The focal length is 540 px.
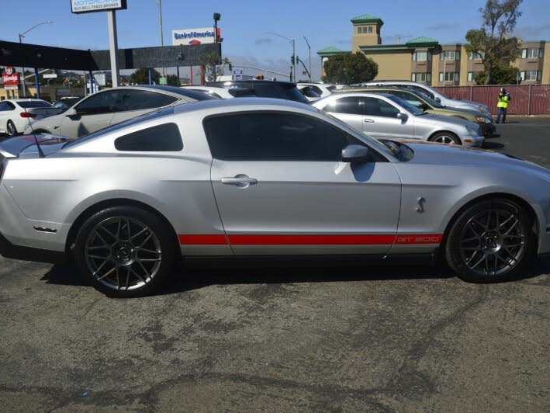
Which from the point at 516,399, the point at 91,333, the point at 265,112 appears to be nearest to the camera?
the point at 516,399

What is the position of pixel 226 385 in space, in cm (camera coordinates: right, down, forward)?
(-27, 100, 299)

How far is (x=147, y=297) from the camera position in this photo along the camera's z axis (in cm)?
427

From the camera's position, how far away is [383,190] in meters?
4.18

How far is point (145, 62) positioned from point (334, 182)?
1266 inches

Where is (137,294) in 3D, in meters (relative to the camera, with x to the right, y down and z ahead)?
(-1.08, 0.69, 4.24)

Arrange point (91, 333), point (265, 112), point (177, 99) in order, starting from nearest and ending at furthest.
point (91, 333) < point (265, 112) < point (177, 99)

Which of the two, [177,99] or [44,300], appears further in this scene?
[177,99]

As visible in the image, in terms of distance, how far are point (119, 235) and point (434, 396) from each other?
255 cm

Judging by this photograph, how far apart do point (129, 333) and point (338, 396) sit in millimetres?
1548

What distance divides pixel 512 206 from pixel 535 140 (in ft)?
45.0

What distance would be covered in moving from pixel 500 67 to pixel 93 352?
163 feet

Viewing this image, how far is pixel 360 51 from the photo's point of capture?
7901cm

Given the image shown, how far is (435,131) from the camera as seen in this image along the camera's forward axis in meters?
11.2

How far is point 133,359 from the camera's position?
3.30 meters

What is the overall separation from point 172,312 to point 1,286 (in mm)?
1662

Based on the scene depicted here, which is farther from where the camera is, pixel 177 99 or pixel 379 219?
pixel 177 99

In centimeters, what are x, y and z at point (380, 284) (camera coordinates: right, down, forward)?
(87, 64, 443)

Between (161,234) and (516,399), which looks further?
(161,234)

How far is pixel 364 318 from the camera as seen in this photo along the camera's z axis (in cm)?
379

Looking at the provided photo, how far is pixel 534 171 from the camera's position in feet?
14.6

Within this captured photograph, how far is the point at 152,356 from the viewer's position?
131 inches

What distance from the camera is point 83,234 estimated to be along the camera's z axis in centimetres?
412
